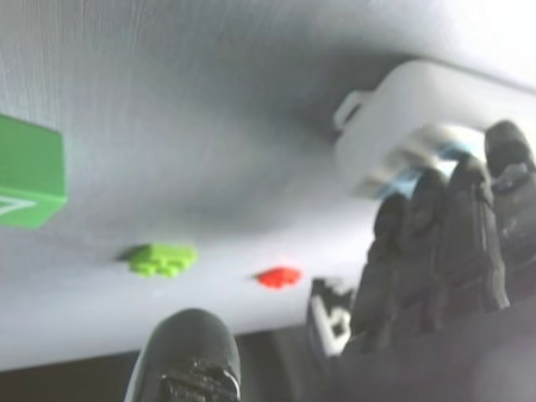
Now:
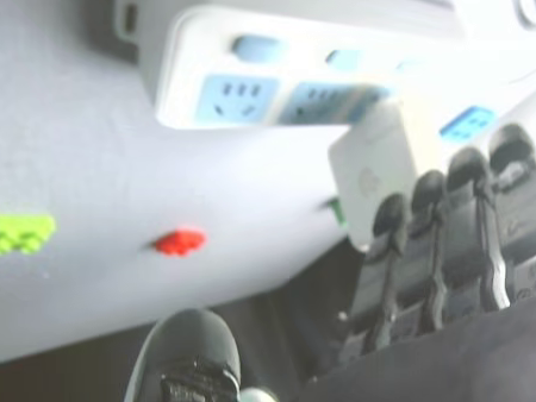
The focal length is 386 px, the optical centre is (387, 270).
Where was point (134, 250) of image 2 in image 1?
[239, 280]
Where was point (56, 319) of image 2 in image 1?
[142, 328]
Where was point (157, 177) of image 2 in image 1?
[292, 225]
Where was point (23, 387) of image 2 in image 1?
[91, 385]
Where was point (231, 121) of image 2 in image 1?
hidden
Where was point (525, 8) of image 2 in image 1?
out of view
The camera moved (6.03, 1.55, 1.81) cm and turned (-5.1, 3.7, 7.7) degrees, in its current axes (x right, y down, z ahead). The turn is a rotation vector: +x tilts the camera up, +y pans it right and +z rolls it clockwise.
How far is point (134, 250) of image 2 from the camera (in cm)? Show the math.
Match in image 1: (239, 280)
Lens distortion: small
With the camera's turn undone = (239, 280) rotated by (5.1, -3.7, -7.7) degrees = (210, 268)
Disparity in x = 210 - 134 = 76 px
Pixels from centre = 210 - 387 = -177 px
Depth = (focal length * move right - pixels from centre * move ahead) / disparity = (386 * 6.03 - (-177) * 1.81) / 76 = (2327.58 - (-320.37)) / 76 = 2647.95 / 76 = 34.8 cm
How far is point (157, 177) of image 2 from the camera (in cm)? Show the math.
Match in image 1: (292, 225)
Lens distortion: small
With the camera's turn undone = (292, 225) rotated by (5.1, -3.7, -7.7) degrees = (256, 204)
Disparity in x = 256 - 157 = 99 px
Pixels from centre = 256 - 387 = -131 px
Depth = (focal length * move right - pixels from centre * move ahead) / disparity = (386 * 6.03 - (-131) * 1.81) / 99 = (2327.58 - (-237.11)) / 99 = 2564.69 / 99 = 25.9 cm
